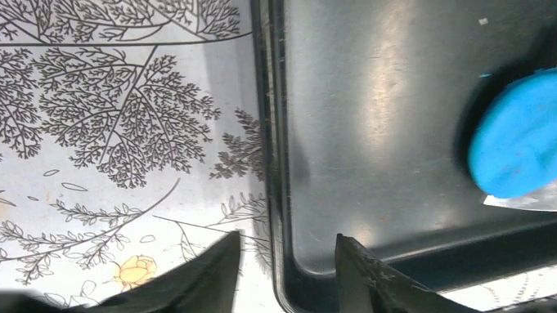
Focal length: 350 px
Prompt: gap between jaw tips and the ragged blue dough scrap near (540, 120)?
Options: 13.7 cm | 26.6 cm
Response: 13.7 cm

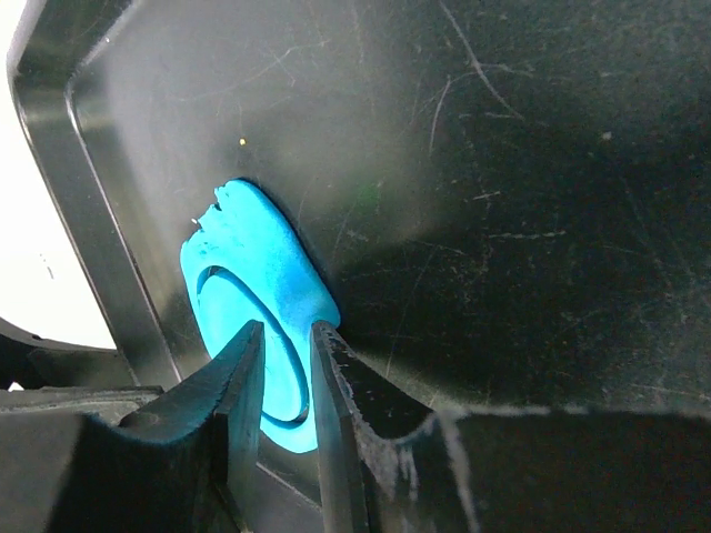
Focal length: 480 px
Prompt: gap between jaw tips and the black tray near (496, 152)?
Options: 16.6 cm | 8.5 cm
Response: 8.5 cm

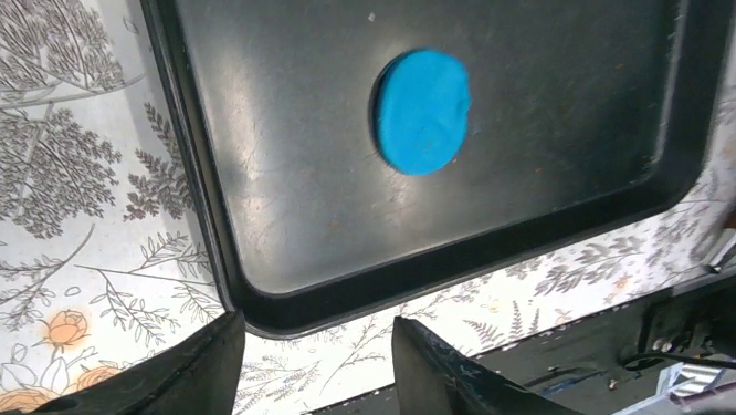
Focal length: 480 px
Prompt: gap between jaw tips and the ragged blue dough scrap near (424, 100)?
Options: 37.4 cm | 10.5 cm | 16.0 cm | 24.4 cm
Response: 16.0 cm

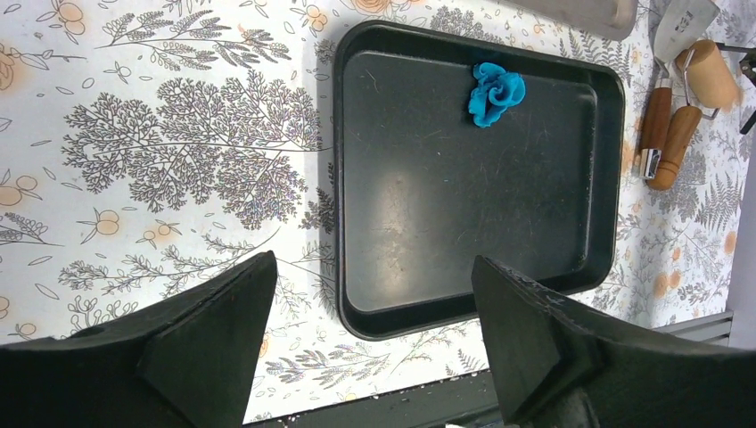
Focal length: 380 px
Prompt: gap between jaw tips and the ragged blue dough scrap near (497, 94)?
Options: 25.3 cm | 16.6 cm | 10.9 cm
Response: 25.3 cm

